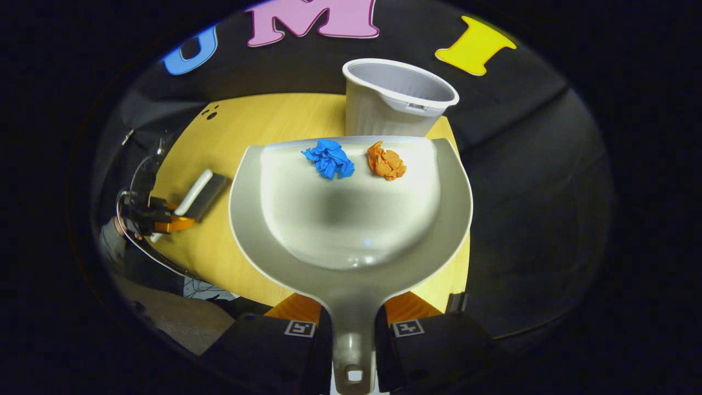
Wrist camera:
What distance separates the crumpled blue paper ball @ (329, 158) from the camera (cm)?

About 16.4cm

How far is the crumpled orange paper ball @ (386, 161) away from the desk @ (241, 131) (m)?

About 0.564m

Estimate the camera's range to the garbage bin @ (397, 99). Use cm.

About 20.2cm

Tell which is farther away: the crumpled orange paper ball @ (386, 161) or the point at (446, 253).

The crumpled orange paper ball @ (386, 161)

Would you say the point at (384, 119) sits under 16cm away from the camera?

No

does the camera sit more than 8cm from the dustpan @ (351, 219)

Yes

